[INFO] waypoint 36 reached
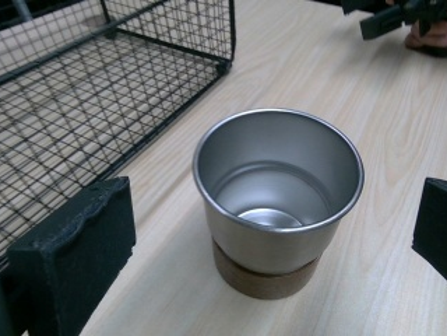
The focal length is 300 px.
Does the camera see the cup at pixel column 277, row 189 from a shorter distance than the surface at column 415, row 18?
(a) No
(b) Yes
b
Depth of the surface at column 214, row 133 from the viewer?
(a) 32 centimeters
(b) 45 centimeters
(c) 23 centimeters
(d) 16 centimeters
d
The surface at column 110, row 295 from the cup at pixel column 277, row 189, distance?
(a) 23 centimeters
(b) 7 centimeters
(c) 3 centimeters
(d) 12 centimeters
d
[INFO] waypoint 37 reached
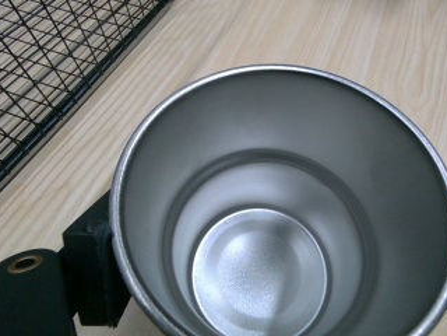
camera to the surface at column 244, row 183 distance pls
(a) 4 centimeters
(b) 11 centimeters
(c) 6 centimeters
b
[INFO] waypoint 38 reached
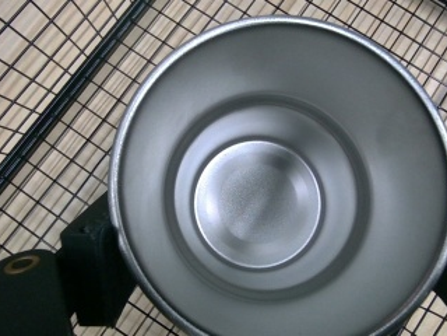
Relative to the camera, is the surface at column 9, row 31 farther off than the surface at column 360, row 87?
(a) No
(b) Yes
b
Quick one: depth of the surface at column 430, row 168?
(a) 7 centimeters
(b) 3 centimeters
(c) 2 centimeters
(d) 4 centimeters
a
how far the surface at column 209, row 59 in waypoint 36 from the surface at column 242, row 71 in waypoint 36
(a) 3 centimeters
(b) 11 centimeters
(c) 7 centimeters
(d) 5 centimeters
d
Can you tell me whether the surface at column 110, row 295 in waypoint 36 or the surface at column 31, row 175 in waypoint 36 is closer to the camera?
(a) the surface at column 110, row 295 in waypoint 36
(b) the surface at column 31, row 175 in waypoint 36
a
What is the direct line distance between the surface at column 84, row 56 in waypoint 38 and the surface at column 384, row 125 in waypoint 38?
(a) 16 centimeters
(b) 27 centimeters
a
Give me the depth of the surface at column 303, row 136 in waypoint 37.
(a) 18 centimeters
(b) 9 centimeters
b
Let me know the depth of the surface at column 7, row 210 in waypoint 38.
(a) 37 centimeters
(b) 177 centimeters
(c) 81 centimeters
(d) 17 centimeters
d
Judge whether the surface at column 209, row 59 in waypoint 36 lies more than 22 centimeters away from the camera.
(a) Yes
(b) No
a
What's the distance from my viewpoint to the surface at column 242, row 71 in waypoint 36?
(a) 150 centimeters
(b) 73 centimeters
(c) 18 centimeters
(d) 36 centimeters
d
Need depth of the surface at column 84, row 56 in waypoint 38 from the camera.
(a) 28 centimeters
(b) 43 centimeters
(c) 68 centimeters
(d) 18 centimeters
d
